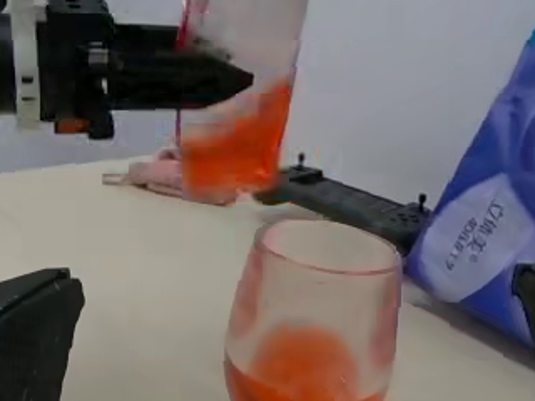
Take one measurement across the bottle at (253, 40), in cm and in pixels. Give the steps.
True size ≈ 6.1 cm
Edge pixels: (180, 32), (298, 45)
Size in the image = √((298 - 180)² + (45 - 32)²) = 119 px
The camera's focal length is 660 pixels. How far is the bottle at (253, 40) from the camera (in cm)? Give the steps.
Depth = focal length · true size / size in the image = 660 · 6.1 / 119 = 33.8 cm
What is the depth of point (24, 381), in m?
0.081
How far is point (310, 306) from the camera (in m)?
0.244
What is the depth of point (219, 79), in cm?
32.8
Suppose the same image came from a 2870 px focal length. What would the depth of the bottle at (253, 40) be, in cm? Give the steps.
Depth = focal length · true size / size in the image = 2870 · 6.1 / 119 = 147.1 cm
